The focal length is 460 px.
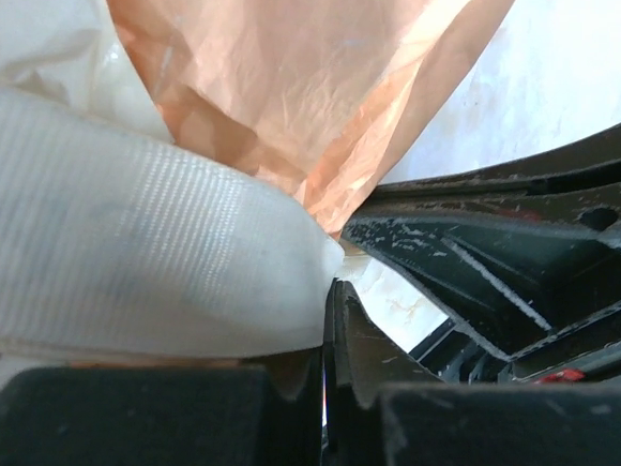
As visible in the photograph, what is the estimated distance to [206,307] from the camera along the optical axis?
0.097 meters

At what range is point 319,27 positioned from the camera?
0.135 m

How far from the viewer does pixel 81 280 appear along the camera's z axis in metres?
0.090

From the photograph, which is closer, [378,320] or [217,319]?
[217,319]

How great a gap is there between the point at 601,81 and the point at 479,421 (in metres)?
0.473

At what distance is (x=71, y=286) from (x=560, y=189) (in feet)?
0.440

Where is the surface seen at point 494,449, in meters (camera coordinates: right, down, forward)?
(0.012, 0.014, 0.030)

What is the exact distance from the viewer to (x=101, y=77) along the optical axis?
0.110 m

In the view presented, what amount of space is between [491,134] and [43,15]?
25.6 centimetres

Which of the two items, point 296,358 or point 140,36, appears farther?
point 140,36

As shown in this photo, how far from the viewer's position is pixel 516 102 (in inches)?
11.75

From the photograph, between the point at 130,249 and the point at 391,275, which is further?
the point at 391,275

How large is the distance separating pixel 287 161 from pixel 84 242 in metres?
0.066

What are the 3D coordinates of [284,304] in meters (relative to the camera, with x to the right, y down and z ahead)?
(-0.006, 0.016, 0.105)

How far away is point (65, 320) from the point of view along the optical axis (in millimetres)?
90

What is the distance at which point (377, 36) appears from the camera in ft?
0.456

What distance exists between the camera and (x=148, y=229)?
0.301 feet

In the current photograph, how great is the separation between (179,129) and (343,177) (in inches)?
1.98

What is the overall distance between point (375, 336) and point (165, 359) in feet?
0.144

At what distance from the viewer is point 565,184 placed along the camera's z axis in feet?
0.451

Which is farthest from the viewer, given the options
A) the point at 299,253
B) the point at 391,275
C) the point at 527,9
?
the point at 527,9

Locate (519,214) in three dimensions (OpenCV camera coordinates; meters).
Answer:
(0.062, -0.005, 0.133)

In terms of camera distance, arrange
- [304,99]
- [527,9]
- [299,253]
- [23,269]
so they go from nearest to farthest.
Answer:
[23,269] → [299,253] → [304,99] → [527,9]
